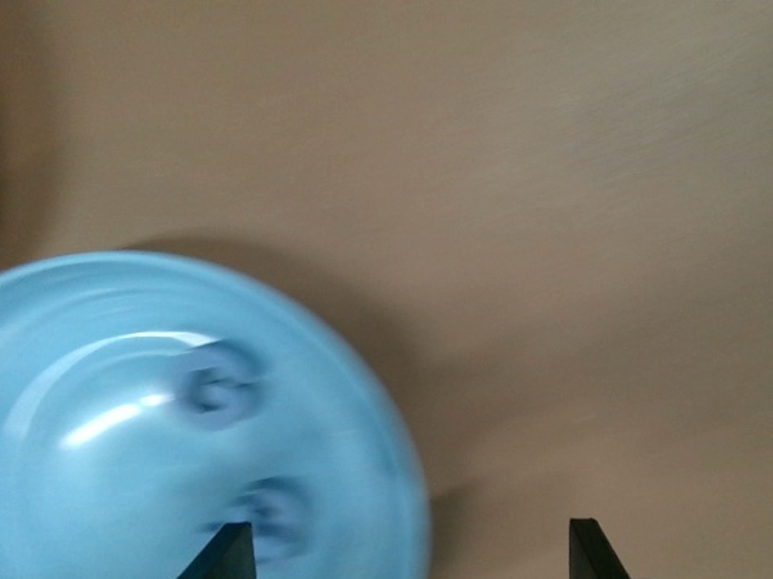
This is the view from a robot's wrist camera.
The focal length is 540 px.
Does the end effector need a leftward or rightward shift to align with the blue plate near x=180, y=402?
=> left
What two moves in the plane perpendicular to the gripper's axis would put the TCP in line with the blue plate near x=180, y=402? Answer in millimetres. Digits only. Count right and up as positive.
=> [-87, 30]
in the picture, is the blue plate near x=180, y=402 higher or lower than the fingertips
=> higher
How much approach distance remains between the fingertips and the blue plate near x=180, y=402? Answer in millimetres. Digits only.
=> 38
